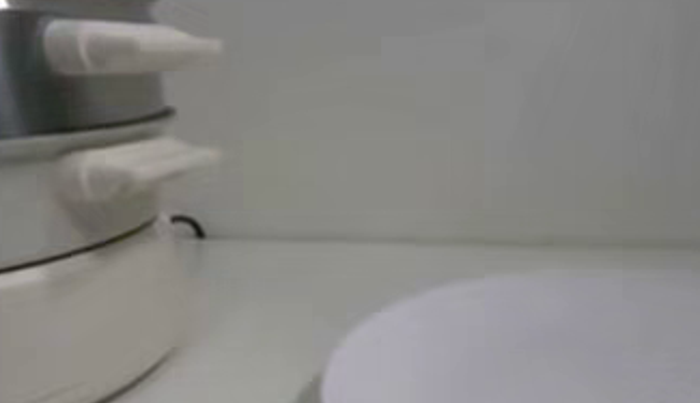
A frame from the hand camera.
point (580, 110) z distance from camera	644 millimetres.
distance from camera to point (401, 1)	665 millimetres.
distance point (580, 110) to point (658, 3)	116 millimetres.
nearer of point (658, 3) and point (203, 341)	Point (203, 341).
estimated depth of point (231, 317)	534 millimetres.
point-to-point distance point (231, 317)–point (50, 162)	207 millimetres.
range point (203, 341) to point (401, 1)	357 millimetres.
